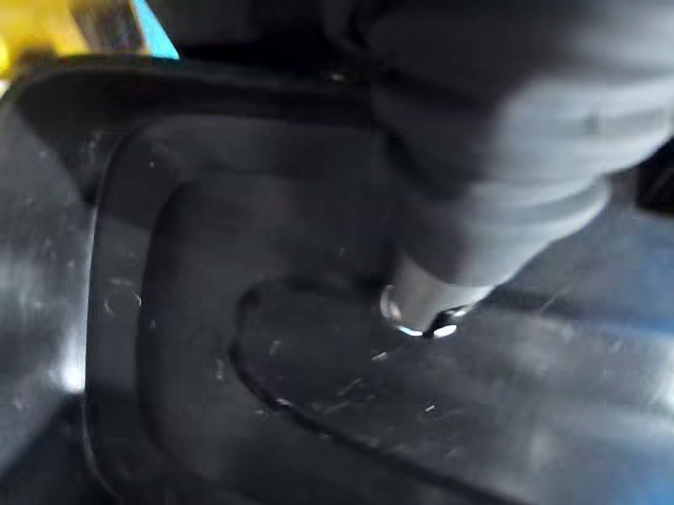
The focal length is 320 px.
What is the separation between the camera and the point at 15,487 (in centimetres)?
16.8

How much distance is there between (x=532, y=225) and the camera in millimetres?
84

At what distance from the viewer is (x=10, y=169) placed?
0.502ft

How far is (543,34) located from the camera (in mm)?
95

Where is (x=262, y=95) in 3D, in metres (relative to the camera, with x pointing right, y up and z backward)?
(-0.034, 0.069, -0.132)

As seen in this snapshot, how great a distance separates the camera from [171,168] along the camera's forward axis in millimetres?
184

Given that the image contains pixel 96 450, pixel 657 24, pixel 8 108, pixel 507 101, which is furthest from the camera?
pixel 96 450

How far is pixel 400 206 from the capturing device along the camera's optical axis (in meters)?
0.09

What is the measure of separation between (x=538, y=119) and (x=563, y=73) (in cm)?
1.9

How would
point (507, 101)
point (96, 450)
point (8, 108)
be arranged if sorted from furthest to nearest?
point (96, 450), point (8, 108), point (507, 101)

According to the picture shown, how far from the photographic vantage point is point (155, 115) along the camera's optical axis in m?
0.16

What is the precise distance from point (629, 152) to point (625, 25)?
0.04 m

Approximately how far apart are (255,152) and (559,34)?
13.0 centimetres

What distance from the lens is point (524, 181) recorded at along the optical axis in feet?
0.24

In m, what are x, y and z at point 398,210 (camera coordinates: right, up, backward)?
(0.017, 0.016, -0.103)

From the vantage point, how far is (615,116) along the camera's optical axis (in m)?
0.08

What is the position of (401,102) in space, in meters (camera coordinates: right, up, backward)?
(0.013, 0.037, -0.074)

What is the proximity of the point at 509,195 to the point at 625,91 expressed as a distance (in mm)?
34

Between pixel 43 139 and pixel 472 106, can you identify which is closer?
pixel 472 106

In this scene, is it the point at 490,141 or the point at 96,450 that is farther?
the point at 96,450

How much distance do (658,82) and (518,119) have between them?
4.3 centimetres

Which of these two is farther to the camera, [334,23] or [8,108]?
[8,108]

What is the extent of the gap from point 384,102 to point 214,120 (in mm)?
112
